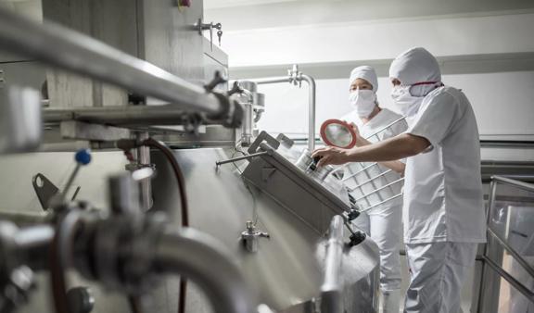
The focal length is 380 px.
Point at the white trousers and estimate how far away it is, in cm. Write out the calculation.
Pixel: (385, 241)
Opposite edges: (379, 207), (397, 310)
Apparent span = √((397 − 379)² + (310 − 207)²) = 105 px
Physical span ≈ 61.4 cm
Distance = focal length × physical span ÷ apparent span = 380 × 61.4 ÷ 105 = 222.2 cm
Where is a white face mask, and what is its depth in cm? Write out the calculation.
Pixel: (406, 100)
Opposite edges: (393, 87), (416, 113)
Apparent span = √((416 − 393)² + (113 − 87)²) = 35 px
Physical span ≈ 14.6 cm
Distance = focal length × physical span ÷ apparent span = 380 × 14.6 ÷ 35 = 158.5 cm
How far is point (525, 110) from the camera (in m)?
2.569
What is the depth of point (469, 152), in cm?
145.4
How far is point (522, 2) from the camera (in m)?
2.387
